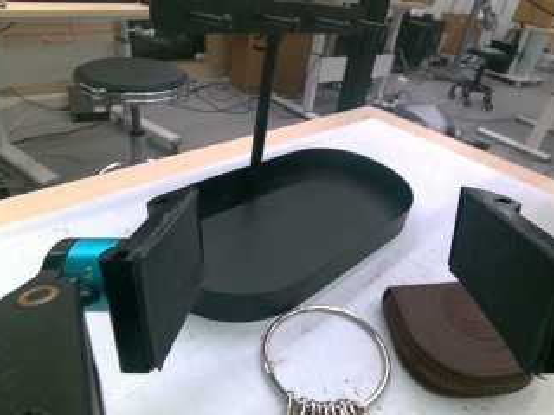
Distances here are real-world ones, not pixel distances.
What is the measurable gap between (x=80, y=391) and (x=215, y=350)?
0.737 ft

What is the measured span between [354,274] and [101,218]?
9.38 inches

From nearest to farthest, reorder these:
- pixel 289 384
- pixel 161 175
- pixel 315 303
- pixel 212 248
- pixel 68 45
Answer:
pixel 289 384, pixel 315 303, pixel 212 248, pixel 161 175, pixel 68 45

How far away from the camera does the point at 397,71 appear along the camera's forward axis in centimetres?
378.9

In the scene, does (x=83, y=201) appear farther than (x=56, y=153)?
No

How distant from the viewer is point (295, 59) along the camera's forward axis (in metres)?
2.675

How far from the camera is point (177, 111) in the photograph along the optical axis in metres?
2.278

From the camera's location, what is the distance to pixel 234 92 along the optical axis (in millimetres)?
2695

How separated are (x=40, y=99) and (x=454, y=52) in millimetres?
4294

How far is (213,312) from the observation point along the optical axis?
26.9 cm

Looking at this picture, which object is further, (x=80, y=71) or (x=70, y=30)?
(x=70, y=30)

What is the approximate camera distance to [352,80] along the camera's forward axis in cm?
143.1

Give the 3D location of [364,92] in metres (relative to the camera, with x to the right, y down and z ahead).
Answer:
(0.346, -0.455, 1.468)

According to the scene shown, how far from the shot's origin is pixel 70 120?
6.478 feet

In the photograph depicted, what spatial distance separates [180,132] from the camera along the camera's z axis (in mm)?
2045

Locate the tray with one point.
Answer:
(300,229)

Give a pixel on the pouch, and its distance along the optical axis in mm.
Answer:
(447, 332), 255 mm

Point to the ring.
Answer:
(326,351)

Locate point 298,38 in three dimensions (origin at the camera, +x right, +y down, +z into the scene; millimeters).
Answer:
(152, -1171, 2594)

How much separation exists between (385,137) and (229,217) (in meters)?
0.350
